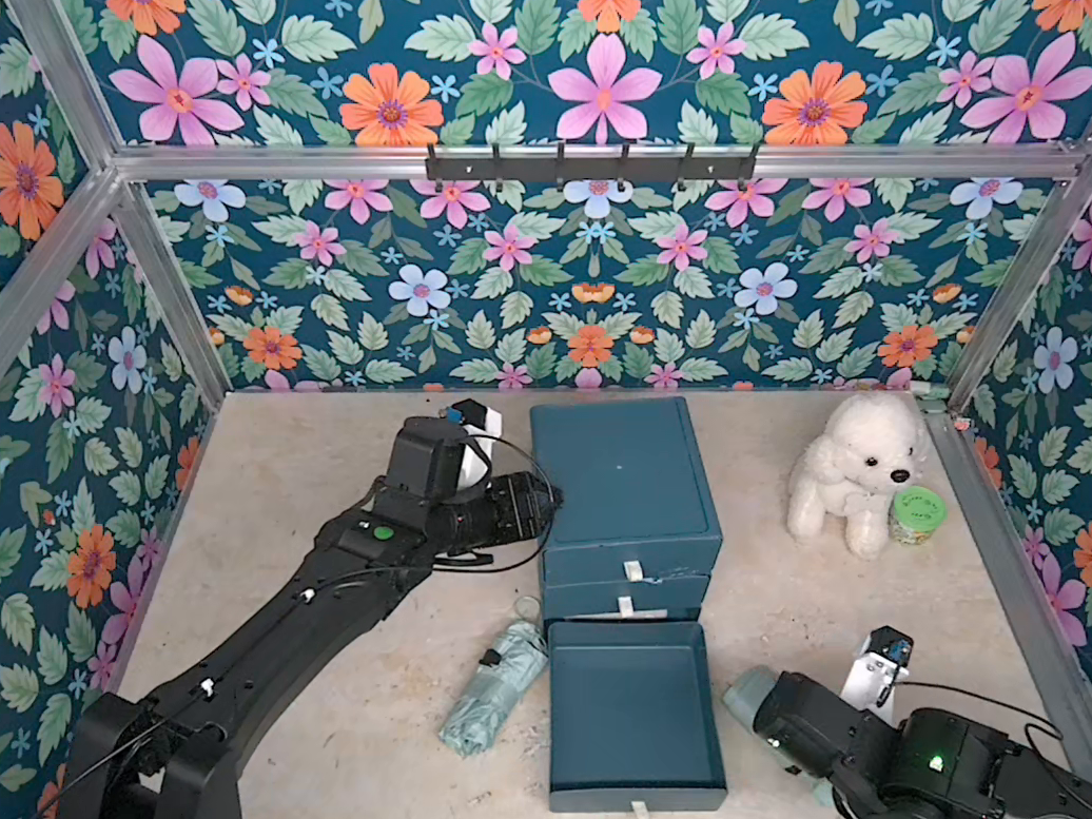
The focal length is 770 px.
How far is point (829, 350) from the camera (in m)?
1.21
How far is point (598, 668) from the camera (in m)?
0.92
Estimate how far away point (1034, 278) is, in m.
1.06
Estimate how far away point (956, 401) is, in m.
1.25
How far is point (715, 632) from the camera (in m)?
0.97
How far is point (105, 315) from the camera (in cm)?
97.9
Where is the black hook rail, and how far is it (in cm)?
(625, 170), 93.6 cm
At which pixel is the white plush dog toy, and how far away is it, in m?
(873, 446), 0.925 m
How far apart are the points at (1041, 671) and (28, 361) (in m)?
1.23
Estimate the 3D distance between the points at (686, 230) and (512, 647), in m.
0.60
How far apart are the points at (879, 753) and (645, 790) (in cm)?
27.7
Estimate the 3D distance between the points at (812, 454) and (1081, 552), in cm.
37.8
